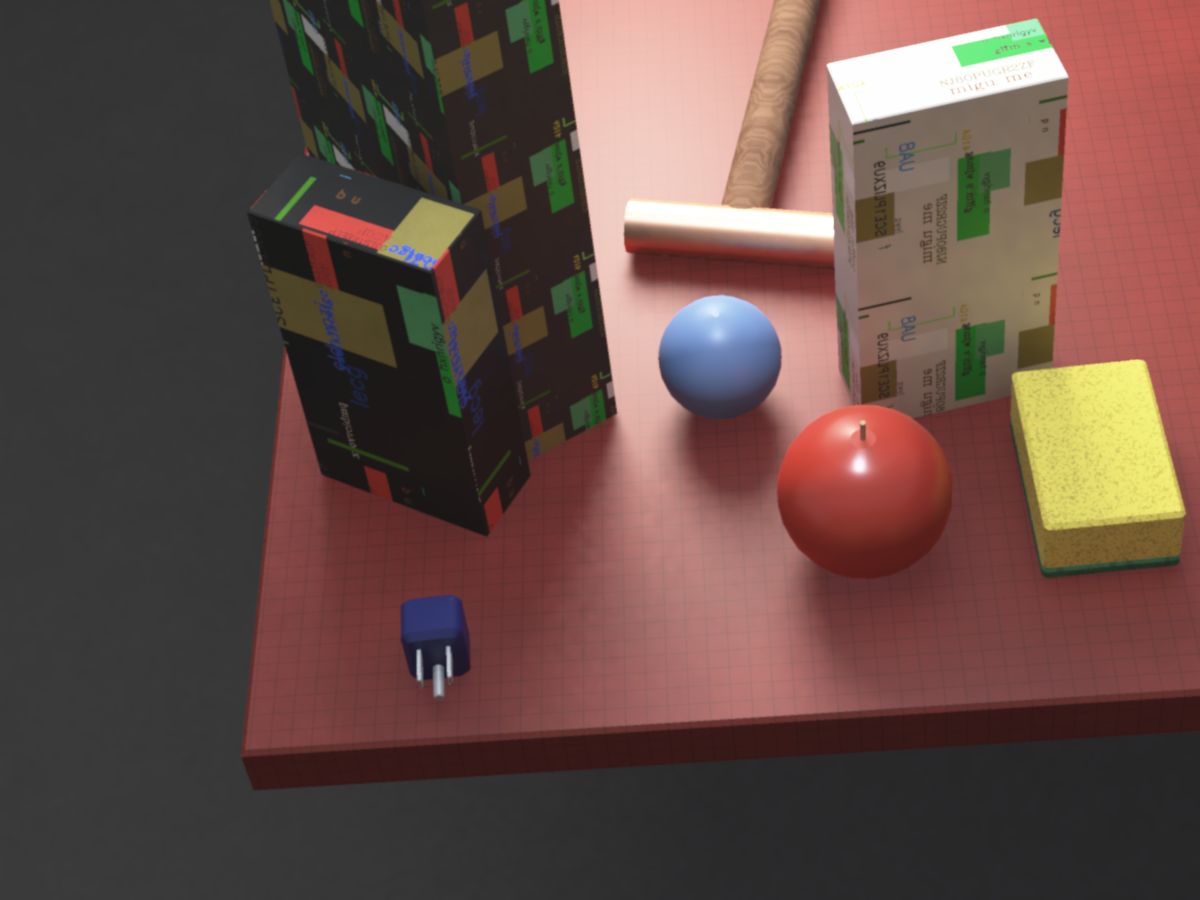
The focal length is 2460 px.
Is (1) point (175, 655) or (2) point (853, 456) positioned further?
(1) point (175, 655)

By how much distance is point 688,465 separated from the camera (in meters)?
1.127

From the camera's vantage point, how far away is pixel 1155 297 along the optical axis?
116.7cm

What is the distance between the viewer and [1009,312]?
1093 millimetres

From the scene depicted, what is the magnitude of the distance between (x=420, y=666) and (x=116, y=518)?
1363 mm

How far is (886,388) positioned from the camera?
3.650 feet

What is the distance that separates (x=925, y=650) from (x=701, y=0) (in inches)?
17.93

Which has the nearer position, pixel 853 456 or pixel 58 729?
pixel 853 456

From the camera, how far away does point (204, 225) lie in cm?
260.2

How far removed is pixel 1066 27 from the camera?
1.302 metres

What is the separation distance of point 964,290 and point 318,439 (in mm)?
299

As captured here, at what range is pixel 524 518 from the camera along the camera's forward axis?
3.663 feet

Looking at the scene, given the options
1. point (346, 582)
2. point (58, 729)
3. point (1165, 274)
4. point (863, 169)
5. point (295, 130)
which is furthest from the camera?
point (295, 130)

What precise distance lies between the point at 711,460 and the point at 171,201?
161.2 centimetres

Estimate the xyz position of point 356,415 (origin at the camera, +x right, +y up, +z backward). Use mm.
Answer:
(-108, 15, -1091)

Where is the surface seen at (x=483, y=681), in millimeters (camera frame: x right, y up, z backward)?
(-50, -100, -1058)

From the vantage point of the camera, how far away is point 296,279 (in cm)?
103.7
